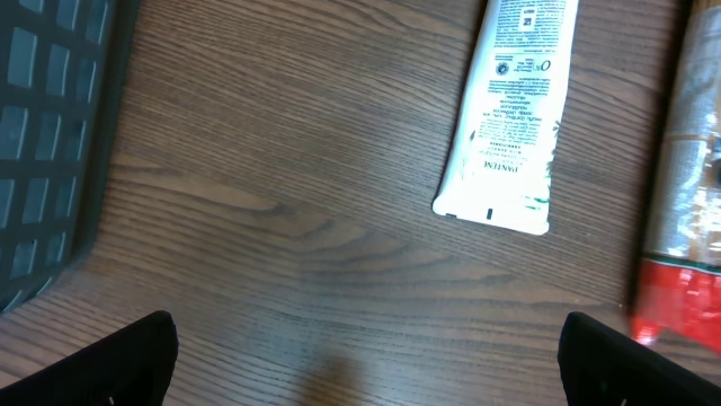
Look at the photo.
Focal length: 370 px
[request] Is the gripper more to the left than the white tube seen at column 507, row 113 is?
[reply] Yes.
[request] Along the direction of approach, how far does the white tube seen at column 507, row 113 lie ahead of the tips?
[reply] About 16.4 centimeters.
